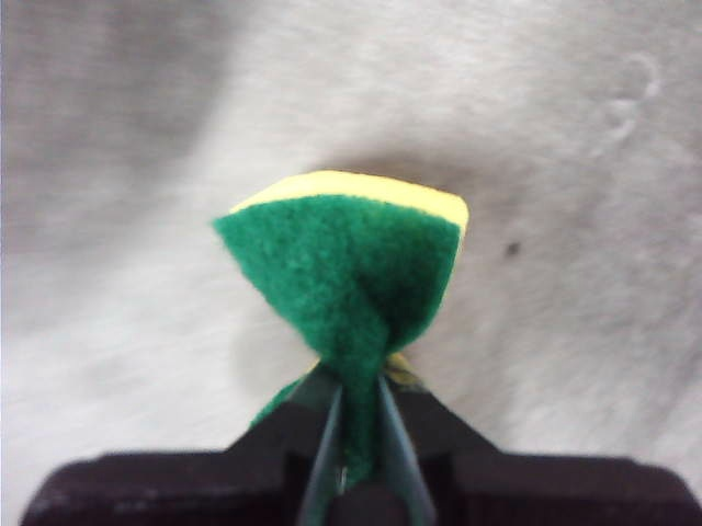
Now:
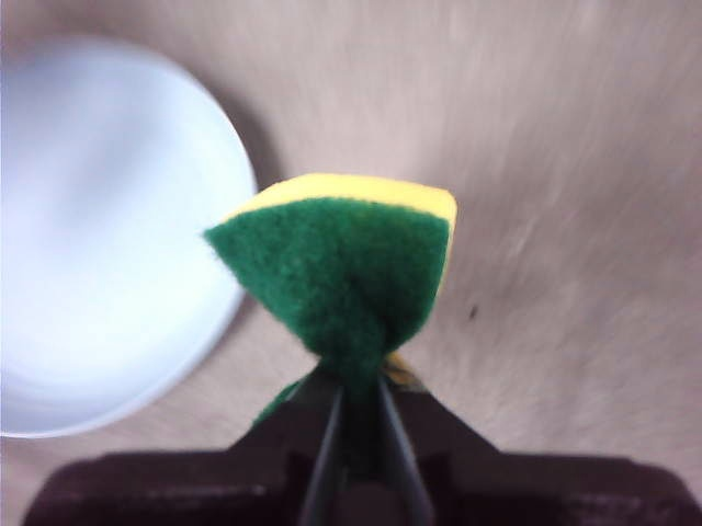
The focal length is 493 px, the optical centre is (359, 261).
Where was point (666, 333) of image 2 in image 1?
out of view
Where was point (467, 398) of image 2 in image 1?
[469, 393]
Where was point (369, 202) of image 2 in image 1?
moved
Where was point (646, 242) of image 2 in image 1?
out of view
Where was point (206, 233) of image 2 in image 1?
moved
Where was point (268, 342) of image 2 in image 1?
[169, 273]
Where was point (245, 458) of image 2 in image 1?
on the gripper
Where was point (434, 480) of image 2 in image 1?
on the gripper
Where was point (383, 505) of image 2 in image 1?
on the gripper
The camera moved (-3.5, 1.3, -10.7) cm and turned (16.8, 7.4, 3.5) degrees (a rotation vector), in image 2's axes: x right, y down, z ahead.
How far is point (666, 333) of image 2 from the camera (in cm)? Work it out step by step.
Same point in image 1: out of view, so can't triangulate
Estimated depth ≈ 24.3 cm
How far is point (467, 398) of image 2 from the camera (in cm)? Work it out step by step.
Same point in image 1: (469, 393)
Lens distortion: small
Without the rotation = (469, 393) rotated by (-16.8, -7.4, -3.5) degrees = (427, 555)
Disparity in y = 555 - 398 = 157 px
Pixels from centre = 555 - 261 = 294 px
Depth = (focal length × move down - pixels from centre × move ahead) / disparity = (493 × 1.3 - 294 × (-10.7)) / 157 = (640.9 - (-3145.8)) / 157 = 3786.7 / 157 = 24.1 cm
